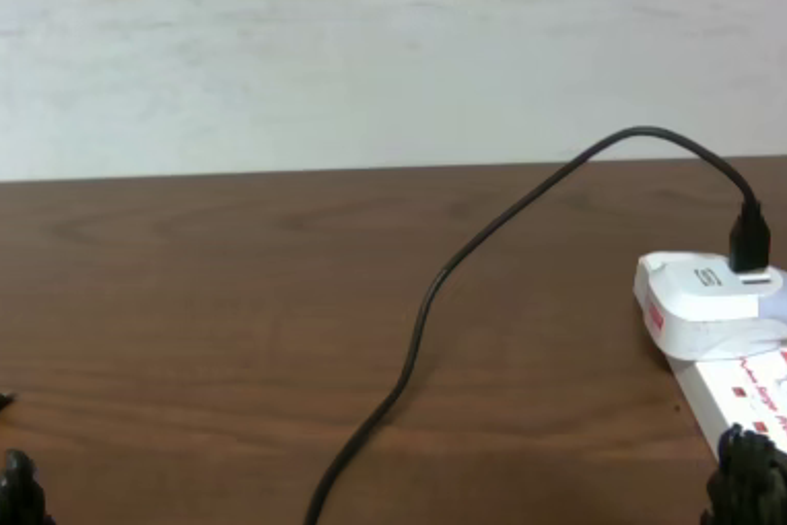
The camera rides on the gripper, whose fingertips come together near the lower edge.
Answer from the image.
> How far across, left or right, is the white adapter located at 724,316 from the jaws?
Right: 167 millimeters
> What is the remaining forward travel for the fingers to reach the white adapter located at 724,316?
203 millimeters
